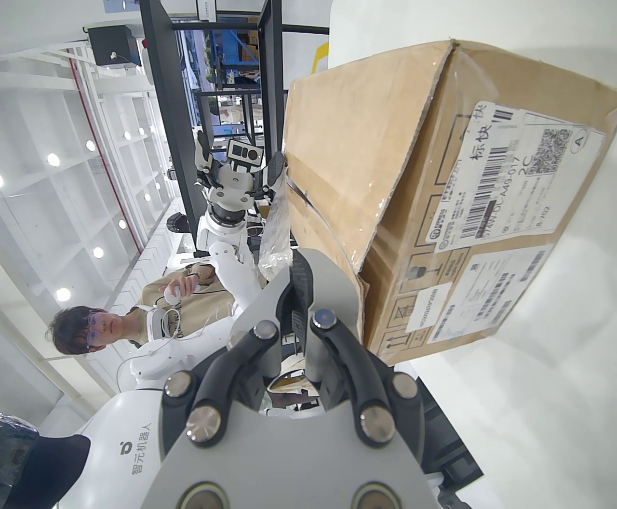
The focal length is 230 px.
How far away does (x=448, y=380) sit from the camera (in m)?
0.322

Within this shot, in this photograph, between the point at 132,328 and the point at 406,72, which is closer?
the point at 406,72

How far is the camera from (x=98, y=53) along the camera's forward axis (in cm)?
279.9

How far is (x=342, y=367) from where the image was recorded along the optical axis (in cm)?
7.2

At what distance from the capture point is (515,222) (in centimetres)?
15.4

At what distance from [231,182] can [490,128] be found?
0.334 meters

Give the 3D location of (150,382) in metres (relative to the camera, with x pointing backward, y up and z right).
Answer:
(-0.503, -0.275, -0.321)

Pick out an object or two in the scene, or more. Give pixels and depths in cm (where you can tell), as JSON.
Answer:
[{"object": "cardboard box", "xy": [386, 159], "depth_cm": 13.3}, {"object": "white worktop", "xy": [555, 346]}]

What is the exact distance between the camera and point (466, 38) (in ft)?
0.734

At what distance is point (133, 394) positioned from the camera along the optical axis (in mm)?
450

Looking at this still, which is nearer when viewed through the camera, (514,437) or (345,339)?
(345,339)

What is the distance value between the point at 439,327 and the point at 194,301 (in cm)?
98.9

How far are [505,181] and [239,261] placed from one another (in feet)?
1.534

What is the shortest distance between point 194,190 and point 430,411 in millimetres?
1097

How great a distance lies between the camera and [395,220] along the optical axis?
14.8cm

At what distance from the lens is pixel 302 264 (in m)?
0.108

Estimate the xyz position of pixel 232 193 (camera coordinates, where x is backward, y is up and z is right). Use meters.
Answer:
(-0.374, 0.100, -0.107)

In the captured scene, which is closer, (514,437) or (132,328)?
(514,437)
